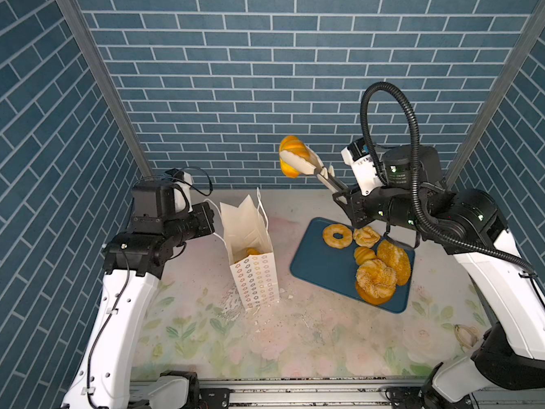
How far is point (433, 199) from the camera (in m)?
0.417
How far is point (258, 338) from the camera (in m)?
0.866
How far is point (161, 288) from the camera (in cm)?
96.8
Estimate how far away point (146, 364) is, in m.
0.819
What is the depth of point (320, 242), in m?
1.067
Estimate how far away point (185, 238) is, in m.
0.587
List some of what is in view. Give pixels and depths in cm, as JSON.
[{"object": "large sugared twisted bun", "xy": [376, 282], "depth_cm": 91.7}]
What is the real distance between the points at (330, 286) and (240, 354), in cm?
33.8
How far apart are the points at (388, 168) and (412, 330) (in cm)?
64.9
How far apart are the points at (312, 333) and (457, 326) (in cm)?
42.1
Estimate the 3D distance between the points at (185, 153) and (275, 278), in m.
0.631
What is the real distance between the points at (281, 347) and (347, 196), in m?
0.537
